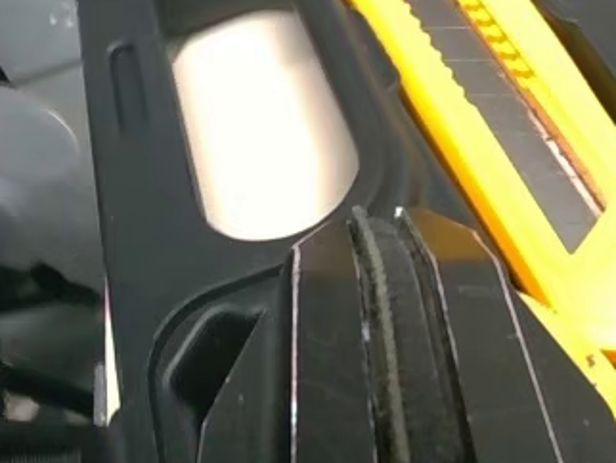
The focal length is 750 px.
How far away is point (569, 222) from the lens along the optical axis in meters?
0.11

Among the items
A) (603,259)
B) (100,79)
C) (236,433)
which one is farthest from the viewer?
(100,79)

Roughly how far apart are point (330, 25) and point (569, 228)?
60 mm

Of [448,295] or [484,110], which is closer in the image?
[448,295]

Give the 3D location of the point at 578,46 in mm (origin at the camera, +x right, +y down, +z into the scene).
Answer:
(47, -32, 127)

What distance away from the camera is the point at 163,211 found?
0.12 metres

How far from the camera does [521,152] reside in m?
0.12

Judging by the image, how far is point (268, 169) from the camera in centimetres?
13.9

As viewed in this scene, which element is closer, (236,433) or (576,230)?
(236,433)

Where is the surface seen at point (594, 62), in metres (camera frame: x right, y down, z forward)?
(0.049, -0.029, 0.124)

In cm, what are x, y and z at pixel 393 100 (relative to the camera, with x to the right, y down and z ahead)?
(1.5, -2.3, 13.0)

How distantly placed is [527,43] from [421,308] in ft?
0.24

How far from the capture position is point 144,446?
0.11 meters

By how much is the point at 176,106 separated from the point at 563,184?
69 mm

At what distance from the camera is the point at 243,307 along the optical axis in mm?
113

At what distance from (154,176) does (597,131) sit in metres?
0.07

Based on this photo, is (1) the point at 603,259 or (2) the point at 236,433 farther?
(1) the point at 603,259

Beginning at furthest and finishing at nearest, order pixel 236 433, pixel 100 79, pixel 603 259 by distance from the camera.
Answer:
pixel 100 79 → pixel 603 259 → pixel 236 433

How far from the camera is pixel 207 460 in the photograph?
0.06 metres

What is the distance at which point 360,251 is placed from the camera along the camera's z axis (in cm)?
7.8

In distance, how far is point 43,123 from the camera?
1.239 ft
